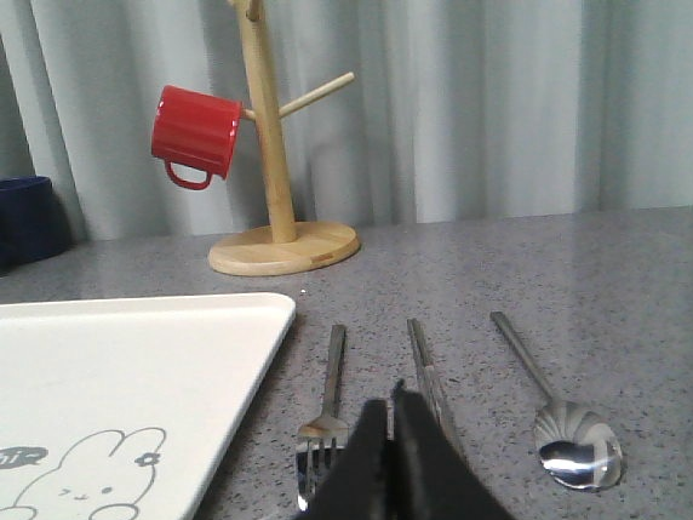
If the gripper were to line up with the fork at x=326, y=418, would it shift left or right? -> Left.
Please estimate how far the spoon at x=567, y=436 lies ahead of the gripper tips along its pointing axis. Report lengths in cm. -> 14.2 cm.
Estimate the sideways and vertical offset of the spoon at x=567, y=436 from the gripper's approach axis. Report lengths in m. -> Right 0.083 m and down 0.099 m.
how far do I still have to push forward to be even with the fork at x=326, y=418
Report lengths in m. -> 0.146 m.
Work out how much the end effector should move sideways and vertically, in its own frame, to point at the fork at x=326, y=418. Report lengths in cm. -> Left 3.2 cm and down 9.3 cm.
